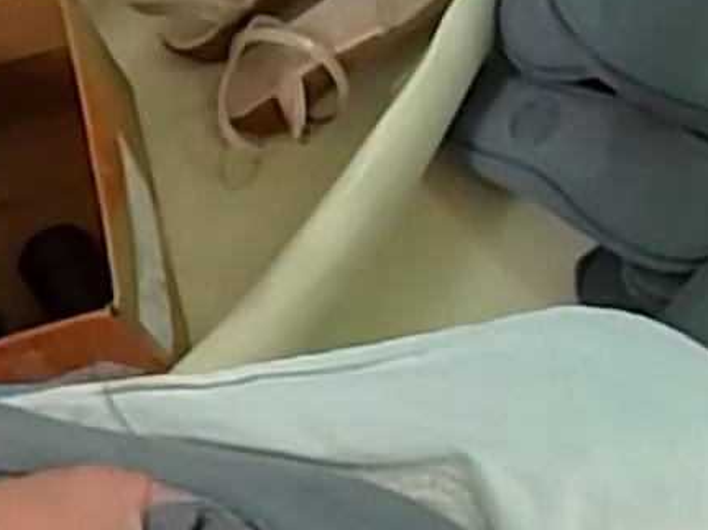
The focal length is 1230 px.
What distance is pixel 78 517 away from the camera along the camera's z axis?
1.007 feet

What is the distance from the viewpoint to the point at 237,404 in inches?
16.38

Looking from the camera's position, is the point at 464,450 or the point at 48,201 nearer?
the point at 464,450

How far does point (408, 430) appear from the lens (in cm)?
38.4

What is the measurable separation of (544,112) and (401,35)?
114mm

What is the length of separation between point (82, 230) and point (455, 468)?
544 mm

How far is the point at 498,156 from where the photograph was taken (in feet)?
2.712

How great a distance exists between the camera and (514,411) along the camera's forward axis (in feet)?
1.288

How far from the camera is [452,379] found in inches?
16.35

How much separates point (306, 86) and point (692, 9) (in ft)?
0.900

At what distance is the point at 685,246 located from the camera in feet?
2.470

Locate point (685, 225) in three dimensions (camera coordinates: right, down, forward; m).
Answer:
(0.207, -0.024, 0.754)

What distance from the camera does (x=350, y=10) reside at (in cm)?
84.3

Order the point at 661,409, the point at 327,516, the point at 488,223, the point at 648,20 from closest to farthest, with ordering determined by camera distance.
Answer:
the point at 327,516 < the point at 661,409 < the point at 648,20 < the point at 488,223

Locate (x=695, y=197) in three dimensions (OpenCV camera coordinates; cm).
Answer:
(21.3, -4.2, 75.2)

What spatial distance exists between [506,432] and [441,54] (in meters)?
0.467

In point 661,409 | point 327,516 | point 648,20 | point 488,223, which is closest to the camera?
point 327,516

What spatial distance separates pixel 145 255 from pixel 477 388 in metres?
0.422

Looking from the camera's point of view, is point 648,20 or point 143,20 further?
point 143,20

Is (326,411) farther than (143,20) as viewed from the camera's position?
No

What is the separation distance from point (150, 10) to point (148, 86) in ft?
0.275

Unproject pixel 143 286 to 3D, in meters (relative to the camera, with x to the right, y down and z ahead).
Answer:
(-0.128, 0.013, 0.777)

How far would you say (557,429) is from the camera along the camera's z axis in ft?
1.260
